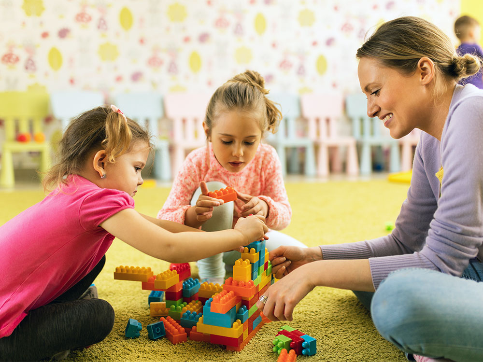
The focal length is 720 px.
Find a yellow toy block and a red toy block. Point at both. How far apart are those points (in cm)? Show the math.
Yellow toy block: at (220, 329), depth: about 129.8 cm
Red toy block: at (240, 288), depth: about 130.1 cm
Offset across the image: about 8.2 cm
Depth offset = 130.1 - 129.8 = 0.3 cm
Total distance = sqrt(offset across the image^2 + depth offset^2) = sqrt(8.2^2 + 0.3^2) = 8.2 cm
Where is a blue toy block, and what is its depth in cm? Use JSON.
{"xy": [218, 316], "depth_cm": 129.4}
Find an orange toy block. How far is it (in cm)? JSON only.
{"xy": [133, 273], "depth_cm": 142.5}
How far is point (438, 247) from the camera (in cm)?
114.5
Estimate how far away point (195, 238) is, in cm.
126.2
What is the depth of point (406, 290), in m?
1.053
